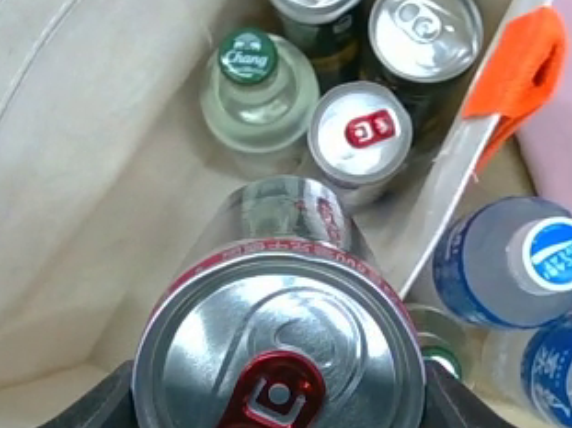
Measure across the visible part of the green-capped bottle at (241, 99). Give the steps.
Real span ≈ 5.7 cm
Endpoints: (203, 89), (309, 118)
Span in the image = √((309 - 203)² + (118 - 89)²) = 110 px
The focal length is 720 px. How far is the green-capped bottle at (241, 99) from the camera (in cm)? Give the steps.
Distance from the camera = focal length · real span / span in the image = 720 · 5.7 / 110 = 37.3 cm
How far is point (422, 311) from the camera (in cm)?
37.7
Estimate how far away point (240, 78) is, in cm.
32.8
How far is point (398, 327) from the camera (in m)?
0.125
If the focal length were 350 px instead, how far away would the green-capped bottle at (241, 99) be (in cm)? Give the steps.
Distance from the camera = focal length · real span / span in the image = 350 · 5.7 / 110 = 18.1 cm
